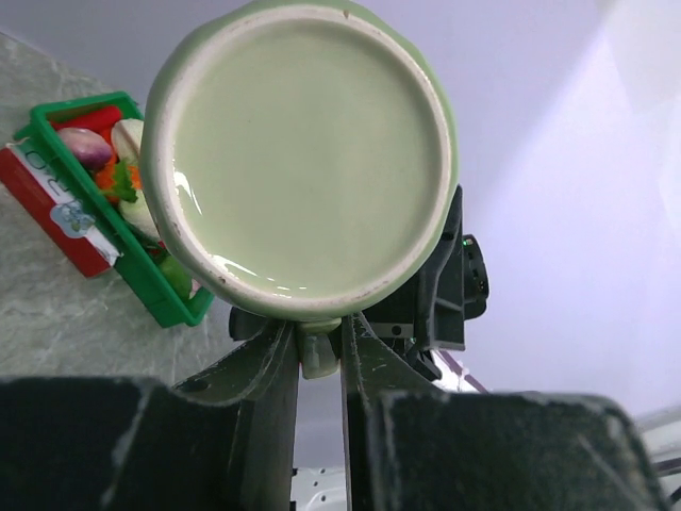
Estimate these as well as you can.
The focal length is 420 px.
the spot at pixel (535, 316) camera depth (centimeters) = 82
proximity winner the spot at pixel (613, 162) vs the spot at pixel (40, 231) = spot at pixel (40, 231)
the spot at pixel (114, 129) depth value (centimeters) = 68
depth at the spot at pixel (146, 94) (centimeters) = 87
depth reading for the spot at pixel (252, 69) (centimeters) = 9
